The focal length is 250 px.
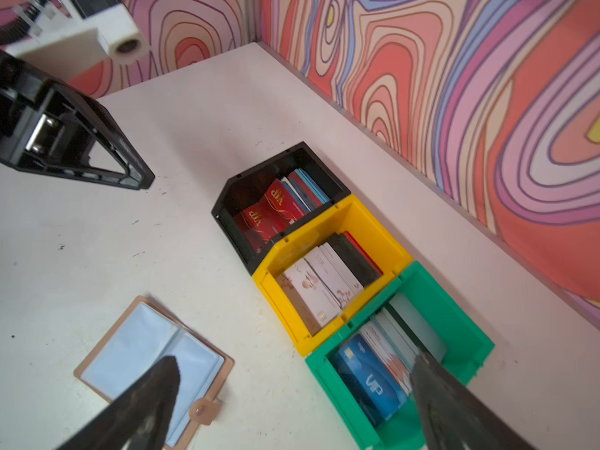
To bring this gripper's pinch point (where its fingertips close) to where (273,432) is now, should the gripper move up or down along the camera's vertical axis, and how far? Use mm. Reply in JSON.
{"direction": "down", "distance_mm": 179}

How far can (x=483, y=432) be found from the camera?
0.061 metres

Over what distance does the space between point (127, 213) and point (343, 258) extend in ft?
1.184

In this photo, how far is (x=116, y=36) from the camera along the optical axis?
0.191 metres

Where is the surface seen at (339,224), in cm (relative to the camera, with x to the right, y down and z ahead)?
(6.2, 0.0, 39.8)

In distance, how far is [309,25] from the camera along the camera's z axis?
0.590 meters

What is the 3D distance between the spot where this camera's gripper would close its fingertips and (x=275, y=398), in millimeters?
268

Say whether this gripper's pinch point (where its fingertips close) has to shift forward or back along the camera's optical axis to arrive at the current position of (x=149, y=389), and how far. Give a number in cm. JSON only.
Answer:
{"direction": "back", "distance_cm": 1.8}

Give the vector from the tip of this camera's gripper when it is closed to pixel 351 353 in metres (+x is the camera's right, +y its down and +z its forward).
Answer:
(0.066, 0.104, 0.232)

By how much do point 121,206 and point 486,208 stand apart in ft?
2.152

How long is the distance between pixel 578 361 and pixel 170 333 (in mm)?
585

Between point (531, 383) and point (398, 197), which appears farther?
point (398, 197)

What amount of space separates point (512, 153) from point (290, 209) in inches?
14.45

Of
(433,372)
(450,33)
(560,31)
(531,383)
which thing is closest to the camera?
(433,372)

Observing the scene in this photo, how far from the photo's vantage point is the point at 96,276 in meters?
0.364

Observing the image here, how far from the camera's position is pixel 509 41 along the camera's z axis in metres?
0.351

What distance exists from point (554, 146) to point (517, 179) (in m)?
0.064

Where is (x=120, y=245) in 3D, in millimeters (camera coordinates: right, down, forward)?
(-279, 29, 389)

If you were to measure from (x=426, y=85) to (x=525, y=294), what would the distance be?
0.373m

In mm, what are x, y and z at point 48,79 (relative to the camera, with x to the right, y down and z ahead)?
(-178, -96, 176)

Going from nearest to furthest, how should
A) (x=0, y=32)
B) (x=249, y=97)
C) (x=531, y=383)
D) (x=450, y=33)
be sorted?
(x=0, y=32) < (x=531, y=383) < (x=450, y=33) < (x=249, y=97)

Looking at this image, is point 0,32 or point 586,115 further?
point 586,115

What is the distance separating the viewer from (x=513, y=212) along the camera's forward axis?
44.5 centimetres

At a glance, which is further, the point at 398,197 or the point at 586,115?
the point at 398,197

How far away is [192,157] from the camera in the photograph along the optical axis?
486 millimetres

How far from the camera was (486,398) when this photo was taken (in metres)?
0.337

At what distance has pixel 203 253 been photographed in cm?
39.5
